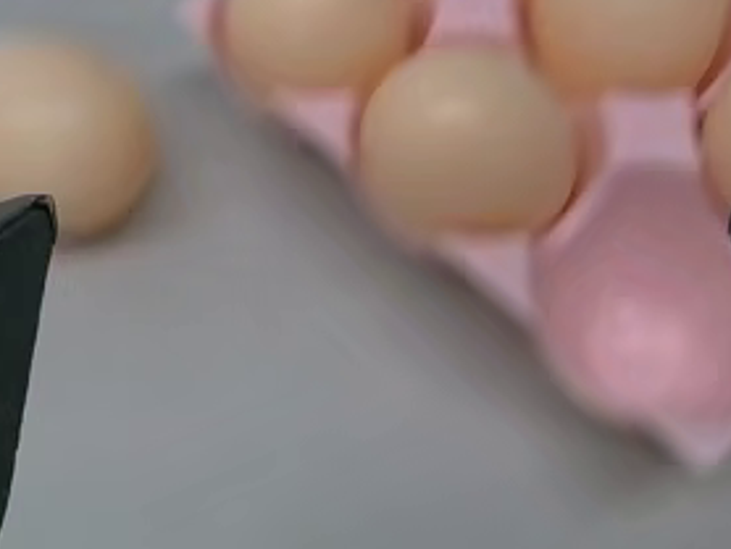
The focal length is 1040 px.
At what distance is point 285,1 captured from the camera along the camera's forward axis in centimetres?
19.3

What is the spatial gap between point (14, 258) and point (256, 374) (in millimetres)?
103

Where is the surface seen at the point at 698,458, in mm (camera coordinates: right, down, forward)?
(51, 28, 166)

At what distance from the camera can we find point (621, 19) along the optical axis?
19.6 cm

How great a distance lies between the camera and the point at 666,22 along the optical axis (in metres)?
0.196

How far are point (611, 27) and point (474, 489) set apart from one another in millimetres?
89

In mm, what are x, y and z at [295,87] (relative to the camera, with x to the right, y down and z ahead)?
(-13, -36, 196)

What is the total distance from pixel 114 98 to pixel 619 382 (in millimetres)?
107

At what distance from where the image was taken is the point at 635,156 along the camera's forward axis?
0.189 metres

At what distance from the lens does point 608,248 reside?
191 millimetres

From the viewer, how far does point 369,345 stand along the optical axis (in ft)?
0.639

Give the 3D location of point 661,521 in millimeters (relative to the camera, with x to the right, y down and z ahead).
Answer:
(47, 40, 175)

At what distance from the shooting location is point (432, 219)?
181 millimetres

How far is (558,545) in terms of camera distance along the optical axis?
17.2cm

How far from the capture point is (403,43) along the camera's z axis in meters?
0.201

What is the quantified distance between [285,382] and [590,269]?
0.058 m

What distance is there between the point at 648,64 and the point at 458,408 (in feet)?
0.243
